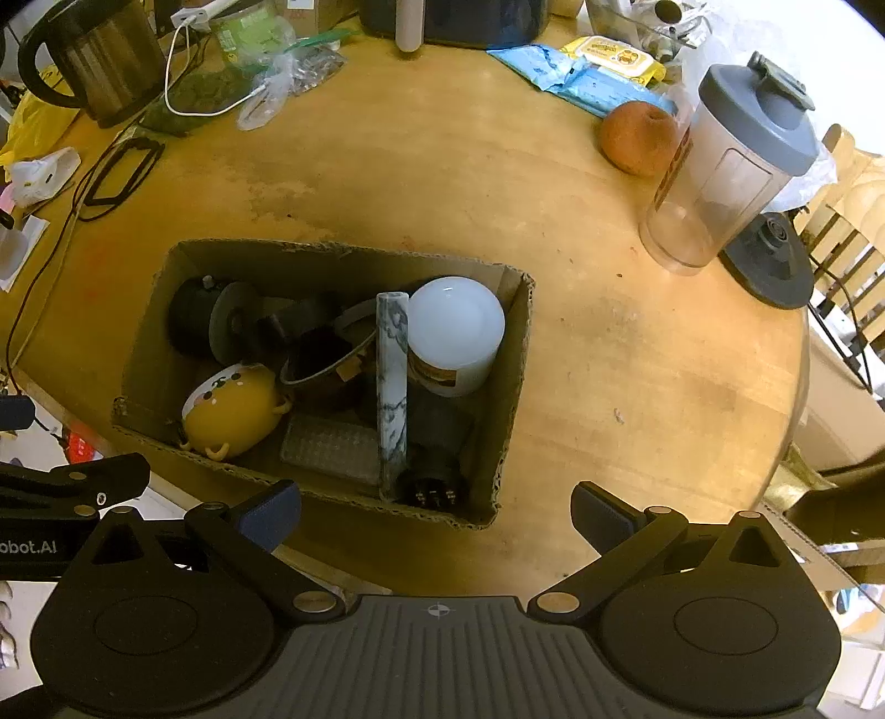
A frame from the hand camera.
Along its longest axis, the white-lidded jar at x=456, y=318 measures 2.8in.
The real width of the white-lidded jar at x=456, y=318 is roughly 2.0in.
When the shaker bottle at x=748, y=138 and the cardboard box at x=161, y=378 are compared by camera distance, the farther is the cardboard box.
From where the picture was taken, the yellow cartoon-faced toy is about 8.7in away.
